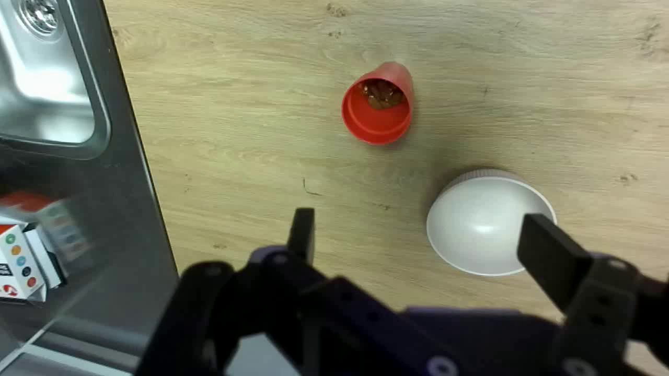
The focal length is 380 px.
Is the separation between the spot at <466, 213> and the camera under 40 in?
Yes
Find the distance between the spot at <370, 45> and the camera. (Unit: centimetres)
Approximately 47.2 cm
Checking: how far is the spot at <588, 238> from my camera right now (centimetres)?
Approximately 52.4 cm
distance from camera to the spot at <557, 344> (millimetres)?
Approximately 75 mm
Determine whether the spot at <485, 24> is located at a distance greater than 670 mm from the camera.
No
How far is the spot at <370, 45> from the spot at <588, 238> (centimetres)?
Approximately 39.1 cm
